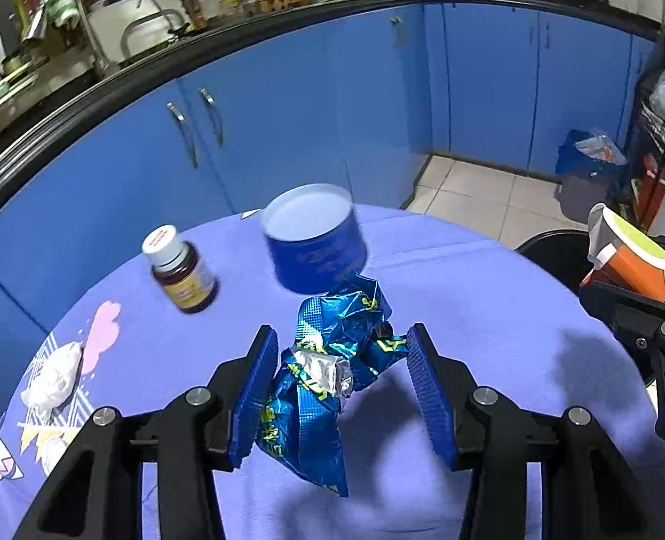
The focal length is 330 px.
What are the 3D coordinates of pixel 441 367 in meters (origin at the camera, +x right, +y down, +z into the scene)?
(0.032, 0.029, 0.090)

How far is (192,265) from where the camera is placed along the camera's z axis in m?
0.24

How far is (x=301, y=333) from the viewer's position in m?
0.12

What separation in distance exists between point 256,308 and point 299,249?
0.212 feet

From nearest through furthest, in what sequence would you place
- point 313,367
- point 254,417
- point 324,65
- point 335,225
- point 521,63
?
1. point 254,417
2. point 313,367
3. point 335,225
4. point 324,65
5. point 521,63

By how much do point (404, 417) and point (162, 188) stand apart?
1.439 ft

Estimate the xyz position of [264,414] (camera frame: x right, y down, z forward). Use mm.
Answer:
(-22, 47, 98)

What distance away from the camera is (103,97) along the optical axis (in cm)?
30.4

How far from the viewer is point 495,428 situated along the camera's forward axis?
64mm

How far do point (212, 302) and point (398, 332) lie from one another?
0.15 meters

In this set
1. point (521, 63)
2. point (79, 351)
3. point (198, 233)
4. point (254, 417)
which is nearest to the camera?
point (254, 417)

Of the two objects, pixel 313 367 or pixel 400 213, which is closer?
pixel 313 367

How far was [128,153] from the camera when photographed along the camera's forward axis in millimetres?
365

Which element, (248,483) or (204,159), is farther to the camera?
(204,159)

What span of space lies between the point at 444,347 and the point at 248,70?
0.53 meters

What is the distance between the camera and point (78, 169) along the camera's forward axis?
31.0 centimetres

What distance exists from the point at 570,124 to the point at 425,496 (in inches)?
53.31

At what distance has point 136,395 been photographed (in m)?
0.21

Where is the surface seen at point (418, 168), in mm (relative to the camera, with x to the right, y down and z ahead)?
(350, -414, 1270)

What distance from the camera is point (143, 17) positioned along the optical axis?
0.58 m

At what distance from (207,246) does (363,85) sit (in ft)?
2.22

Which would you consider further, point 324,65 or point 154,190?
point 324,65

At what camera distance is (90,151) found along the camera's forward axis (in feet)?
1.04
